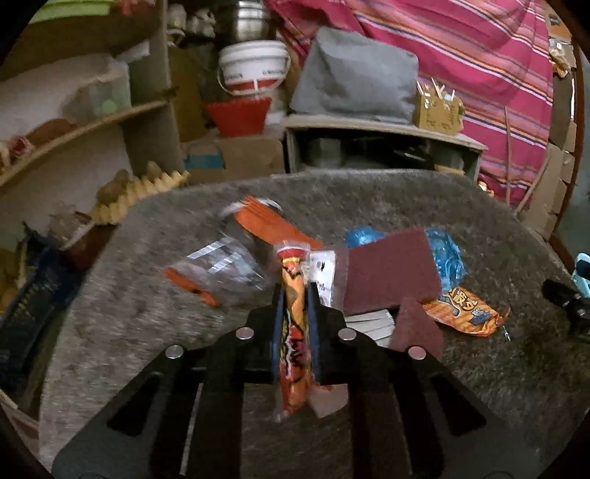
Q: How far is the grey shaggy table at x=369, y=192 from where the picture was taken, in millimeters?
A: Its depth is about 353 mm.
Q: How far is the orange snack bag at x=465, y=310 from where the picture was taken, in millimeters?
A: Its depth is about 151 mm.
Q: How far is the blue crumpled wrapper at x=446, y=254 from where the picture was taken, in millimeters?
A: Its depth is about 179 mm.
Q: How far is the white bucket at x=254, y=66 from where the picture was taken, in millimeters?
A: Its depth is about 700 mm.
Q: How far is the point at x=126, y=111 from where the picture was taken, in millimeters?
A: Its depth is about 388 mm.
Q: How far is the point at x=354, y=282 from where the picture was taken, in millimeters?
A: Its depth is about 177 mm.
